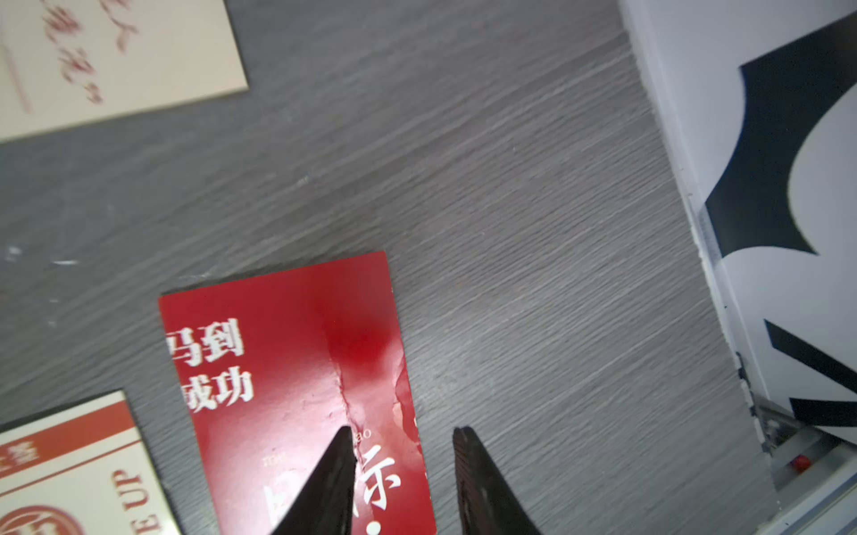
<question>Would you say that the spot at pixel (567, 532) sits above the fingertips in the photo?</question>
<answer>No.</answer>
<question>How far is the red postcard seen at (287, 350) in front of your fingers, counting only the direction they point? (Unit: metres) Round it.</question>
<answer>The red postcard seen at (287, 350) is 0.04 m ahead.</answer>
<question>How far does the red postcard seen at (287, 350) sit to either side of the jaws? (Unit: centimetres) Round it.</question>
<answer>Something like 6 cm left.</answer>
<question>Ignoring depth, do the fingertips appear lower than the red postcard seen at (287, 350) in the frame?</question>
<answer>Yes.</answer>
